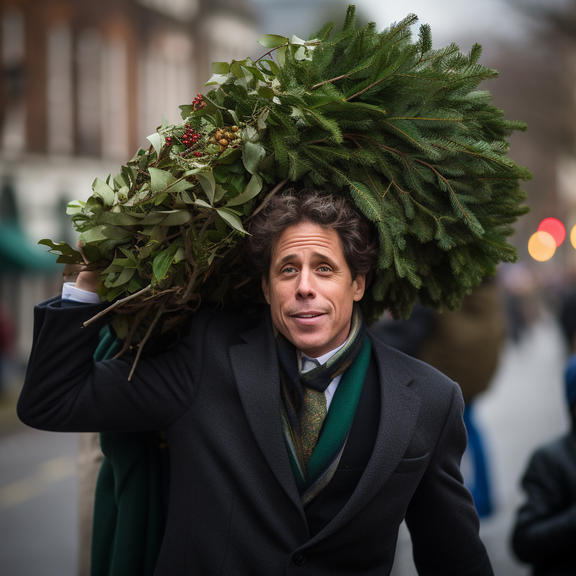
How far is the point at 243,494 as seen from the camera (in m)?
2.11

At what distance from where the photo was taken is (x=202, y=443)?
7.03ft

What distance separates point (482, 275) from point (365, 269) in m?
0.45

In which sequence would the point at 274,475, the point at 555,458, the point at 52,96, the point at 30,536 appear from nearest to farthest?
the point at 274,475 → the point at 555,458 → the point at 30,536 → the point at 52,96

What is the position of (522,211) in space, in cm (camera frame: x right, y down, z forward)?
(78, -25, 233)

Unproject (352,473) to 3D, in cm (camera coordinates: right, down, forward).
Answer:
(19, 56, 213)

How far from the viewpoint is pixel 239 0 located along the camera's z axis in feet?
86.4

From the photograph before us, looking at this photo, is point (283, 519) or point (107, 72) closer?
point (283, 519)

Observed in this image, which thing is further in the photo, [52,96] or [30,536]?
[52,96]

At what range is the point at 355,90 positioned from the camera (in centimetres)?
207

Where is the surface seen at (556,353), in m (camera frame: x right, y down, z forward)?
(7.23, 1.75, 18.93)

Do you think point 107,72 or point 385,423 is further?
point 107,72

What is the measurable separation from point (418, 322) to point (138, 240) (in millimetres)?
3053

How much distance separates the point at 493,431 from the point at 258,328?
7696mm

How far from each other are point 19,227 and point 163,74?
8321mm

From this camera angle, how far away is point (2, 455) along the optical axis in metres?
9.01

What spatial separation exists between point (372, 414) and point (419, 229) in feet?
1.94

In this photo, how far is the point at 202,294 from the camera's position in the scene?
7.80 feet

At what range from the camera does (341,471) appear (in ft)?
6.97

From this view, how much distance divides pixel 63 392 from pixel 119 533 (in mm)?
579

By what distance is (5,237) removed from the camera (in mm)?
15040

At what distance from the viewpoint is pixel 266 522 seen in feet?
6.80

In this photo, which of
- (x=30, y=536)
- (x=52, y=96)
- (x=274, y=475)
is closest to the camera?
(x=274, y=475)
